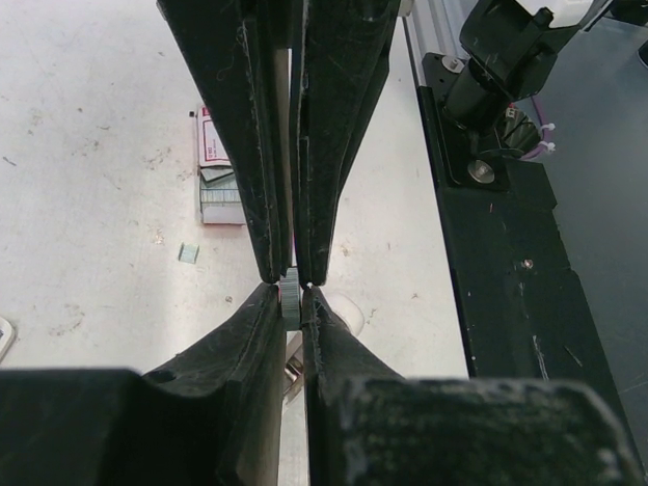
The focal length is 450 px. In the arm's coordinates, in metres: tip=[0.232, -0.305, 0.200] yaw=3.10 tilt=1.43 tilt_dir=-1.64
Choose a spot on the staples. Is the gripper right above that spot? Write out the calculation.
Staples: at (290, 301)
Spot straight below the gripper: (291, 293)
Error right in the image ≈ -0.003 m
Error up in the image ≈ -0.010 m
Image right, in the arm's axes = (cos(yaw), sin(yaw)) = (cos(3.10), sin(3.10)) = (-0.999, 0.042)
Image up, in the arm's axes = (-sin(yaw), cos(yaw)) = (-0.042, -0.999)
Move = error right × image right + error up × image up = -0.003 × (-0.999, 0.042) + (-0.010) × (-0.042, -0.999) = (0.003, 0.010) m
Goal = tip + move = (0.232, -0.305) + (0.003, 0.010) = (0.235, -0.295) m
Distance to move = √(0.003² + 0.010²) = 0.010 m
Lined up (within 0.02 m)? 0.010 < 0.02, so yes
